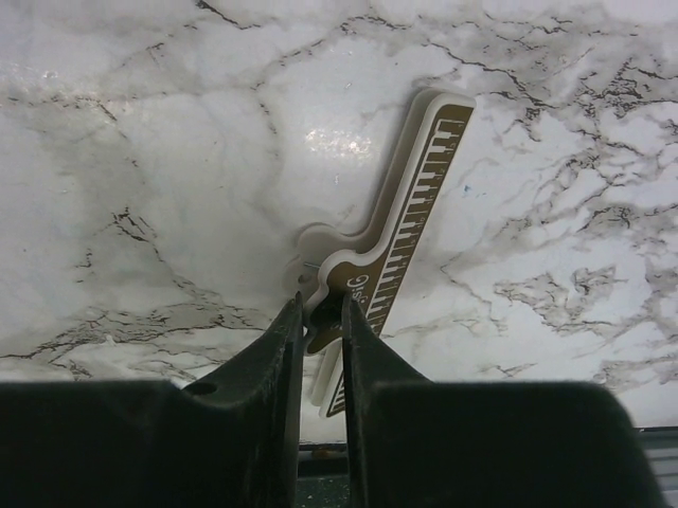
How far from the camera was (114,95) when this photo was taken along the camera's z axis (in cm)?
11.0

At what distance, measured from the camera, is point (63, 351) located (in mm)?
153

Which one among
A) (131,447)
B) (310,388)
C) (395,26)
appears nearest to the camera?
(131,447)

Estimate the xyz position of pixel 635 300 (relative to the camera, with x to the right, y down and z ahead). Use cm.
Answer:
(15.5, 2.3, 21.8)

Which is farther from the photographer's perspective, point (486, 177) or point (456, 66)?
point (486, 177)

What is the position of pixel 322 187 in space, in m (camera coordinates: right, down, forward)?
(-0.006, -0.023, 0.139)

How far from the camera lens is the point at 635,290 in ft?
0.70

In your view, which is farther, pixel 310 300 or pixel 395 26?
pixel 310 300

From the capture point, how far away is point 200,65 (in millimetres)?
111

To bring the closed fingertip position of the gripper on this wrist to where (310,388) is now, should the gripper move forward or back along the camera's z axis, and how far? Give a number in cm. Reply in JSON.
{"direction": "forward", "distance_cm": 4.9}

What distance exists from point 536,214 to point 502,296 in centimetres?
4.3

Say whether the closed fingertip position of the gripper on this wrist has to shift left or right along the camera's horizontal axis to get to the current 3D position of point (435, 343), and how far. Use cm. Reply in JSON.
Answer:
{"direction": "right", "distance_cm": 5.1}

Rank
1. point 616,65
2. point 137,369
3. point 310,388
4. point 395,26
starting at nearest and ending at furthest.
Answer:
point 395,26, point 616,65, point 137,369, point 310,388

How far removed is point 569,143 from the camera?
0.499 ft

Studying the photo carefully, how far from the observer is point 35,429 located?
3.2 centimetres

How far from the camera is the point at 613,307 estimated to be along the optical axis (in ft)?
0.71

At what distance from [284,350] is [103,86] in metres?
0.08

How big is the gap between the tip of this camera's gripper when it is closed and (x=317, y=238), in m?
0.03

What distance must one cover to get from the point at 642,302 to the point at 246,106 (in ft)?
0.74

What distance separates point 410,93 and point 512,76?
0.04 metres

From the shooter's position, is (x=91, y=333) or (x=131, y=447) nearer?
(x=131, y=447)

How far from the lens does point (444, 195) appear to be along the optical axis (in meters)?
0.15

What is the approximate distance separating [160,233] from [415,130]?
0.09 meters

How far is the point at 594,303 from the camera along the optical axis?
0.21 meters

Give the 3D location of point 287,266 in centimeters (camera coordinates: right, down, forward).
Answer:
(-2.0, 0.4, 15.4)

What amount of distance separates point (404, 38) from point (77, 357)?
6.27 inches

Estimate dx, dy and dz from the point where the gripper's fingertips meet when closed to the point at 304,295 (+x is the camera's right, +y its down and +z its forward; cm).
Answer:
(-0.9, -0.4, 1.5)
